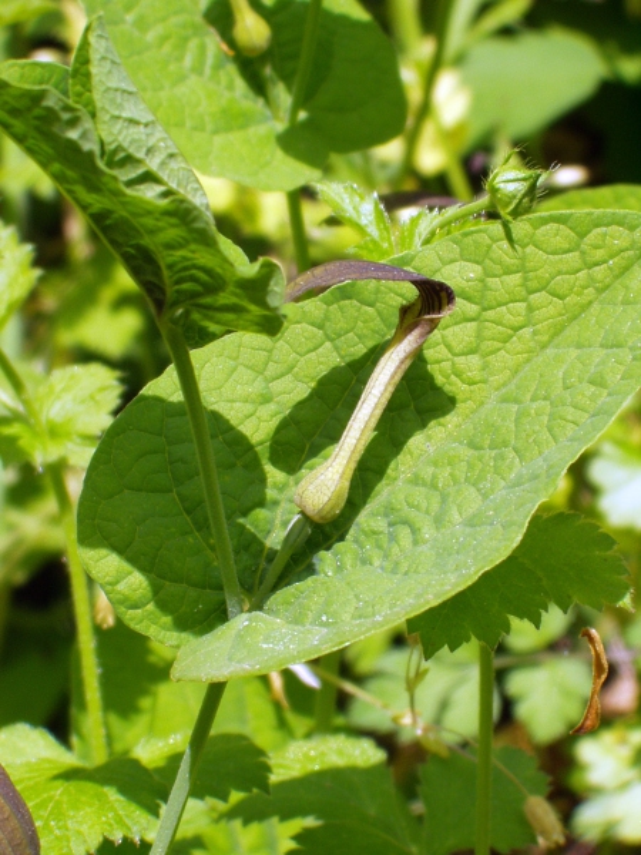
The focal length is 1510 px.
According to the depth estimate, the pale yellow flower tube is 16.9 cm from the camera.
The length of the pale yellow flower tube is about 3.0 cm.
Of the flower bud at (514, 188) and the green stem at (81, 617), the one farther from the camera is the green stem.
